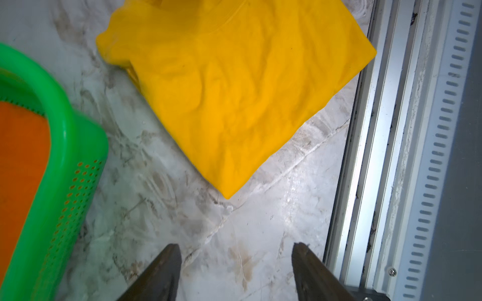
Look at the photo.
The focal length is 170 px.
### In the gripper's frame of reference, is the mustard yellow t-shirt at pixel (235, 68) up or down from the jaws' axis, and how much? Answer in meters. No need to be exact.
Up 0.08 m

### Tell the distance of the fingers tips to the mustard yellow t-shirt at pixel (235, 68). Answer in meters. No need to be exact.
About 0.19 m

